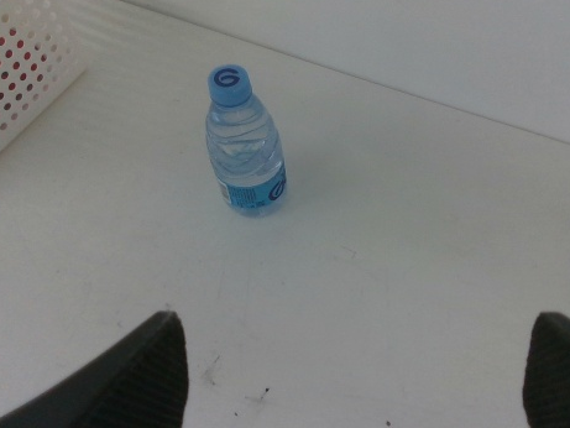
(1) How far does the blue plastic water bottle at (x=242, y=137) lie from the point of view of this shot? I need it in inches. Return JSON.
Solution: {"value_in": 18.1}
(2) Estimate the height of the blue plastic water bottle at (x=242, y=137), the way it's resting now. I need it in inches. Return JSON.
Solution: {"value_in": 6.8}
